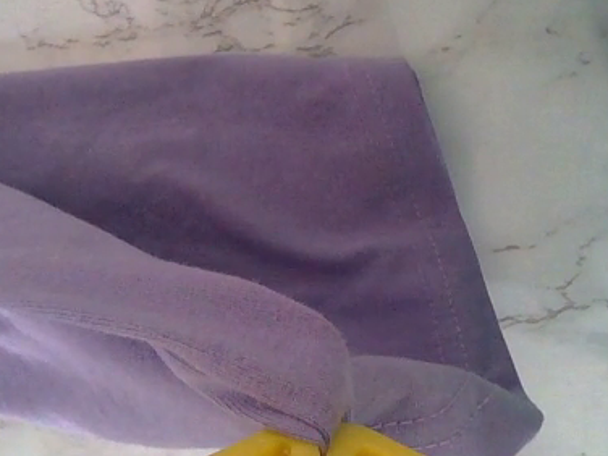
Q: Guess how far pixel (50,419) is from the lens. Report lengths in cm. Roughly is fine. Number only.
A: 22
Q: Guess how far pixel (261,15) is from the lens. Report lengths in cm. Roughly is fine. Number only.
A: 23
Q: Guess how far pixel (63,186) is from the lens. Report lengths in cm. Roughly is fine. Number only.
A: 22
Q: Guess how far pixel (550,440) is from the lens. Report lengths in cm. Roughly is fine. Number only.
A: 22
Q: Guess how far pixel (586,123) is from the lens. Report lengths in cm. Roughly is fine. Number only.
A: 21
